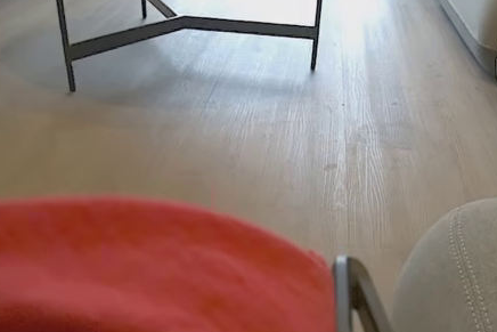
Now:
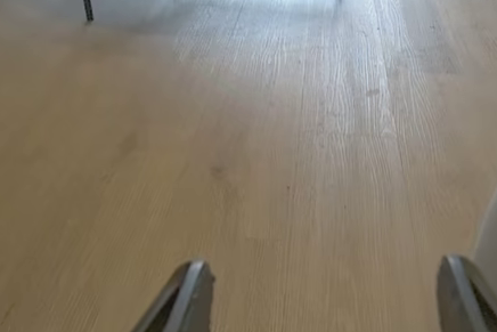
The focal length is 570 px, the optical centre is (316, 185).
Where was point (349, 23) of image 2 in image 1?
[316, 98]
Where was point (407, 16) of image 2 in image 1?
[372, 93]
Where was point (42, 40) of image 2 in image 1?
[25, 109]
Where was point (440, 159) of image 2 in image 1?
[385, 235]
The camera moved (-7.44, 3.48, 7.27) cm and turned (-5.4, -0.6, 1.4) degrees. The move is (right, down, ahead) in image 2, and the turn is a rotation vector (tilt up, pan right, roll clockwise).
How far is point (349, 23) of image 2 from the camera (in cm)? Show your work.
Match in image 1: (316, 98)
Lens distortion: small
With the camera's turn undone = (316, 98) rotated by (5.4, 0.6, -1.4) degrees = (319, 42)
Shift in x = 319 - 349 = -30 px
Pixels from centre = 319 - 316 = 3 px
Depth = (focal length × move right - pixels from centre × move ahead) / shift = (570 × (-7.44) - 3 × 7.27) / (-30) = (-4240.8 - 21.81) / (-30) = -4262.61 / (-30) = 142.1 cm
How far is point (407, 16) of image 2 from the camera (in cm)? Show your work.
Match in image 1: (372, 93)
Lens distortion: small
With the camera's turn undone = (372, 93) rotated by (5.4, 0.6, -1.4) degrees = (376, 35)
Shift in x = 376 - 407 = -31 px
Pixels from centre = 376 - 316 = 60 px
Depth = (focal length × move right - pixels from centre × move ahead) / shift = (570 × (-7.44) - 60 × 7.27) / (-31) = (-4240.8 - 436.2) / (-31) = -4677 / (-31) = 150.9 cm
